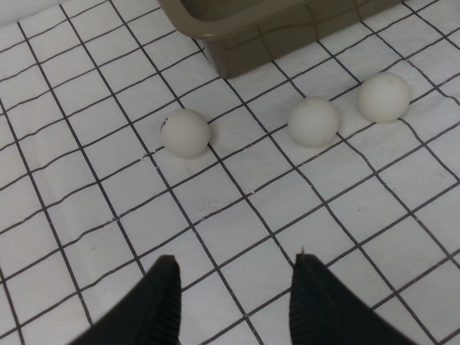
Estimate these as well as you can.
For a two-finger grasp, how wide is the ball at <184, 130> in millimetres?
40
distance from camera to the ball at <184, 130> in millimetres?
336
